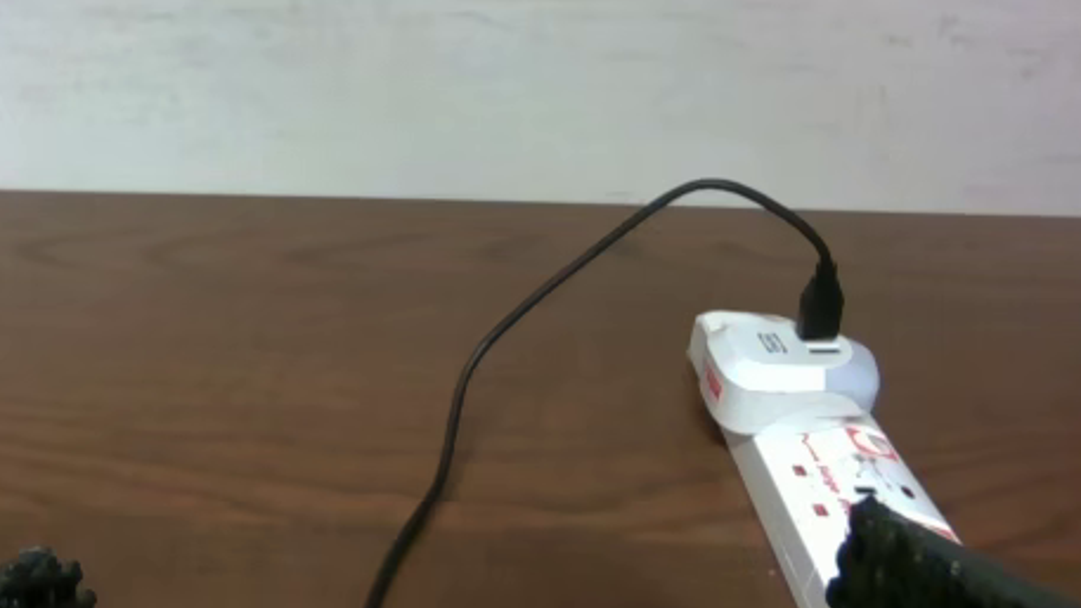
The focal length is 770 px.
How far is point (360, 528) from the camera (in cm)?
32.2
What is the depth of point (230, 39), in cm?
57.4
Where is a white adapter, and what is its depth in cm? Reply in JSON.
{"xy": [791, 389], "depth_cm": 32.3}
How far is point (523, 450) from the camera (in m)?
0.36
